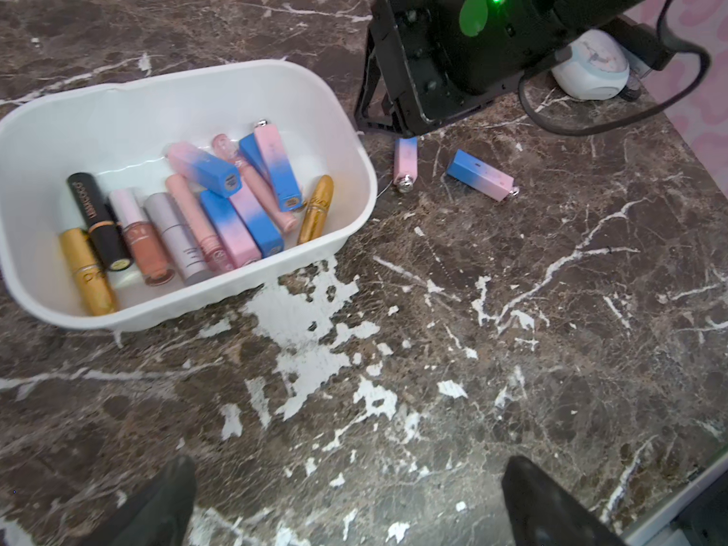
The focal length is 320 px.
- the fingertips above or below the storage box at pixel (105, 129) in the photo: below
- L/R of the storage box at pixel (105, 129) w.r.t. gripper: left
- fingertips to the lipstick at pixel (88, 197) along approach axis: 19.2 centimeters
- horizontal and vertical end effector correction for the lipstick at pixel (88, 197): 20.4 centimeters left and 3.2 centimeters up
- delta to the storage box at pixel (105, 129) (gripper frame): 19.3 centimeters left, 7.6 centimeters up and 21.7 centimeters forward
